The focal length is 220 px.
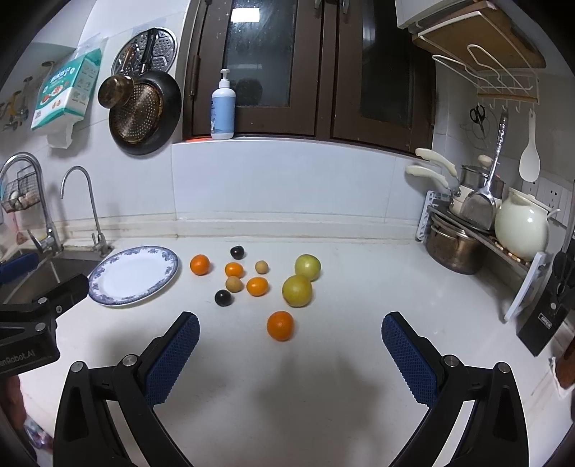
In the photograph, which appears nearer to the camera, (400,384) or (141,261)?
(400,384)

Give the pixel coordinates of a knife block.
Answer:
(550, 309)

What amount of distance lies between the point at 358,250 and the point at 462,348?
346 mm

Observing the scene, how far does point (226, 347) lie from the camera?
0.868ft

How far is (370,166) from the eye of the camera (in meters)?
0.525

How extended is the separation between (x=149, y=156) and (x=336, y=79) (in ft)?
1.759

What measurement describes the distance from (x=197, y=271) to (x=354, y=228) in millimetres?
414

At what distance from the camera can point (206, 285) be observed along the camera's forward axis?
0.380 meters

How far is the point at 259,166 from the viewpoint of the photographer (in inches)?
19.83

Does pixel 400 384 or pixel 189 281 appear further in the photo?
pixel 189 281

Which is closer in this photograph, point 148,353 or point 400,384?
point 148,353

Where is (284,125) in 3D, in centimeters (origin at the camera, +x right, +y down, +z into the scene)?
(-1.5, -32.1, 52.2)

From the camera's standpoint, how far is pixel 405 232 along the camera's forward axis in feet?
2.012

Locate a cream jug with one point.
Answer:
(521, 226)

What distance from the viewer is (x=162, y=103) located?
358mm

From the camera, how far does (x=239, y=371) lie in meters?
0.234

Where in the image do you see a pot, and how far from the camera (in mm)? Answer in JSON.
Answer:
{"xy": [453, 248], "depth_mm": 456}

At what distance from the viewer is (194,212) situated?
1.770ft

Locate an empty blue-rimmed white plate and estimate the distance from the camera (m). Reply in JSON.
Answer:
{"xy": [134, 275], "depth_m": 0.371}

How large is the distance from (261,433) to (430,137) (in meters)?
0.825

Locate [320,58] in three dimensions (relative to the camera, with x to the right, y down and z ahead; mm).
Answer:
(81, -518, 437)
